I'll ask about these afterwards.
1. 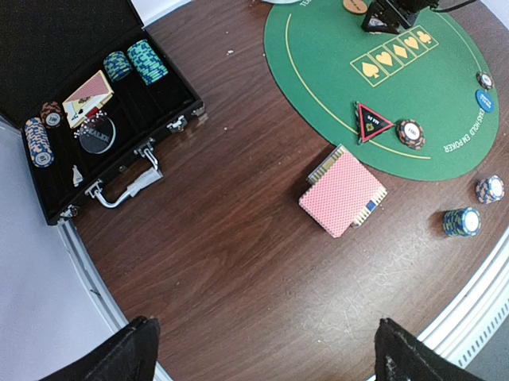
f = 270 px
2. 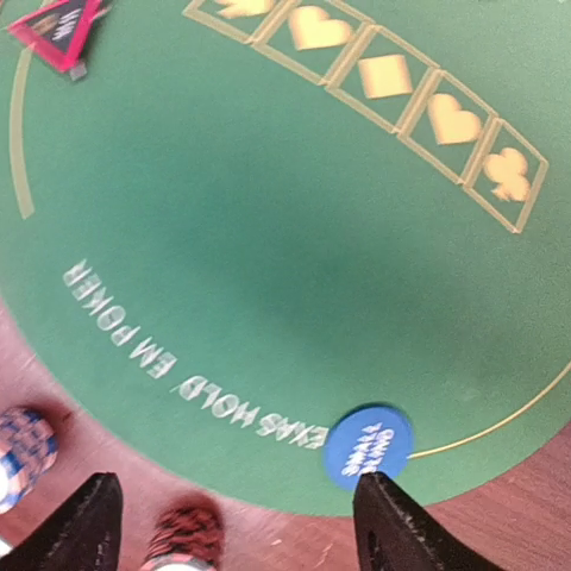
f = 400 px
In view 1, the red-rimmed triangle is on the right.
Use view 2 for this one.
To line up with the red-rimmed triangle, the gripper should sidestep left.
